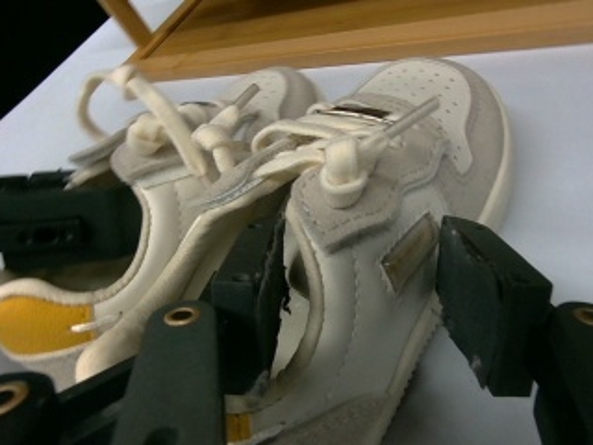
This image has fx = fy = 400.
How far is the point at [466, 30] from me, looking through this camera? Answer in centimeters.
Approximately 19.4 centimeters.
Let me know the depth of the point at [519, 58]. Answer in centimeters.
Approximately 17.9 centimeters.
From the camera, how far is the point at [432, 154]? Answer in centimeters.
Approximately 10.6 centimeters.
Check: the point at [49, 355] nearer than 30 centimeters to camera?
Yes.
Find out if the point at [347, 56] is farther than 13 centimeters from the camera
Yes.
